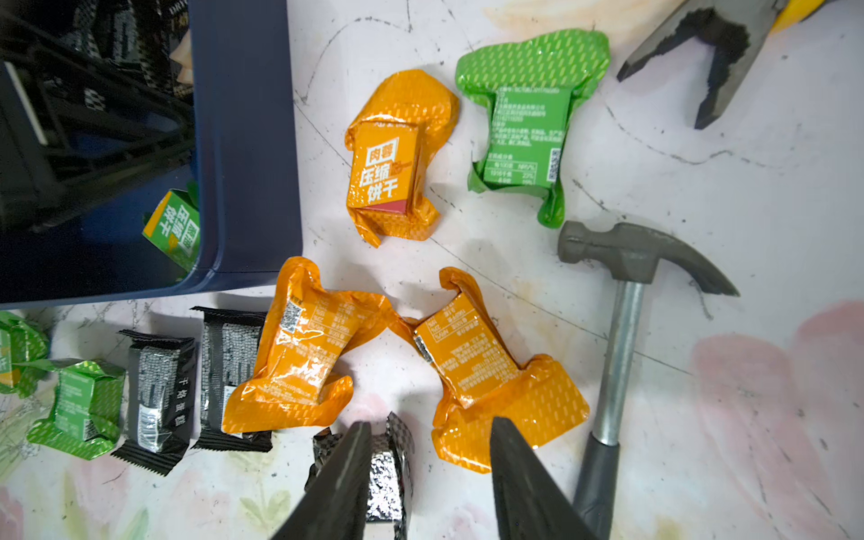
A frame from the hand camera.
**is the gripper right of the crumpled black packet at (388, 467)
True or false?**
true

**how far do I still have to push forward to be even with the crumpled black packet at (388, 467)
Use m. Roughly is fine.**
about 0.03 metres

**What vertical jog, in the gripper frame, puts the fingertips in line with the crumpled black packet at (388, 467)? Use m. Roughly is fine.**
0.06 metres down

